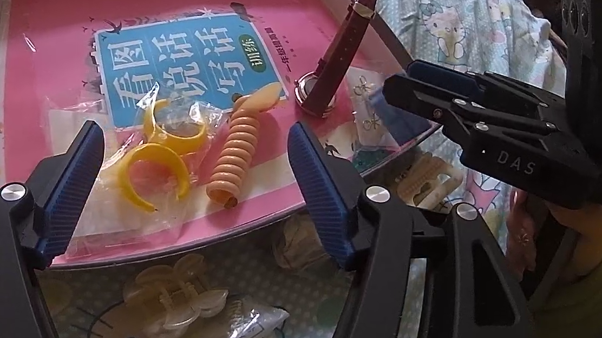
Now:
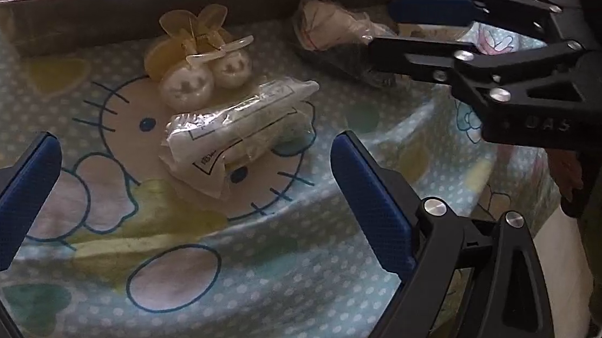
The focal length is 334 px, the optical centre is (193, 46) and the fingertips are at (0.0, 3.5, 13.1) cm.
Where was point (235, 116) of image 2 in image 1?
out of view
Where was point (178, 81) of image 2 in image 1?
[157, 326]
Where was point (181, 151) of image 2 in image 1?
out of view
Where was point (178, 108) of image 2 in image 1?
out of view
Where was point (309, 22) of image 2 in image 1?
[288, 242]
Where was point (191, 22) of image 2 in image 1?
[167, 276]
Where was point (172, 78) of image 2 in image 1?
[151, 324]
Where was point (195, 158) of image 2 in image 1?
out of view
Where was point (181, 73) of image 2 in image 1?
[159, 322]
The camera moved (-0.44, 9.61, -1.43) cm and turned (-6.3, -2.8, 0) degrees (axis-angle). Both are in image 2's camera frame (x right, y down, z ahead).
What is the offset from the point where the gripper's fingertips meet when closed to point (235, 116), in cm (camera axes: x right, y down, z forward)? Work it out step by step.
Match in image 1: out of view, so can't triangulate
Depth ≈ 12.1 cm
Right of the camera = (x - centre x) × depth / focal length = (235 - 193) × 12.1 / 334 = 1.5 cm
Down from the camera = (y - centre y) × depth / focal length = (116 - 46) × 12.1 / 334 = 2.5 cm
Offset = (right, down, depth) - fingertips = (1.5, 2.5, 12.1) - (0.0, 3.5, 13.1) = (1.5, -1.0, -1.0) cm
Is that point where the fingertips would close? maybe
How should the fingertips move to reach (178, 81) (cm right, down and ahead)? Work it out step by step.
Match in image 1: (157, 326)
Lens distortion: too large to triangulate
Depth ≈ 13.4 cm
Right of the camera = (x - centre x) × depth / focal length = (178 - 193) × 13.4 / 334 = -0.6 cm
Down from the camera = (y - centre y) × depth / focal length = (81 - 46) × 13.4 / 334 = 1.4 cm
Offset = (right, down, depth) - fingertips = (-0.6, 1.4, 13.4) - (0.0, 3.5, 13.1) = (-0.6, -2.1, 0.3) cm
Is that point where the fingertips would close? no
